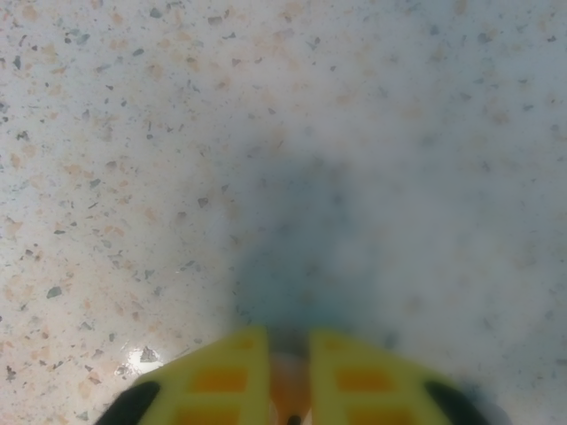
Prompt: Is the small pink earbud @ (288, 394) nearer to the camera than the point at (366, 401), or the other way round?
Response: The point at (366, 401).

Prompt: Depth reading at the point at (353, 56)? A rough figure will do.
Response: Approximately 9 cm.

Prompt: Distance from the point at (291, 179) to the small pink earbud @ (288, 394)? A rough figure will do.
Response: Approximately 5 cm.

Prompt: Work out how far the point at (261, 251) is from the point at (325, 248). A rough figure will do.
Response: Approximately 2 cm.

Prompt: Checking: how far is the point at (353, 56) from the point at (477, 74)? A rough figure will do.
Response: Approximately 3 cm.

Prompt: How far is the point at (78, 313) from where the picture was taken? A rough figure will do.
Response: Approximately 10 cm.

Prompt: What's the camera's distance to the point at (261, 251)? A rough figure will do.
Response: Approximately 10 cm.

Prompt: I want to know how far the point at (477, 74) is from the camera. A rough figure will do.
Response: Approximately 9 cm.

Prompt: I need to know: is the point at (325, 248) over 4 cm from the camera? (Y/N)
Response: Y.

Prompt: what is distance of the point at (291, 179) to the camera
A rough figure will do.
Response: Approximately 9 cm.

